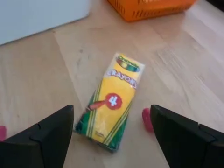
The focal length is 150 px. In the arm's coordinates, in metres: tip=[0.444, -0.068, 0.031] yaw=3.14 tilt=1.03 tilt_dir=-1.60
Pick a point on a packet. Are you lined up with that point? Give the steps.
Packet: pixel (110, 101)
Where the gripper would land if it went straight down: (110, 117)
Gap right in the image: about 0.001 m
Gap up in the image: about 0.015 m
Image right, in the arm's axes = (cos(yaw), sin(yaw)) = (cos(3.14), sin(3.14)) = (-1.000, 0.002)
Image up, in the arm's axes = (-sin(yaw), cos(yaw)) = (-0.002, -1.000)
Move = gap right * image right + gap up * image up = 0.001 * (-1.000, 0.002) + 0.015 * (-0.002, -1.000) = (-0.001, -0.015) m
New position = tip + move = (0.444, -0.068) + (-0.001, -0.015) = (0.443, -0.083) m
Distance to move = sqrt((-0.001)^2 + (-0.015)^2) = 0.015 m
Lined up (within 0.02 m)? 0.015 < 0.02, so yes
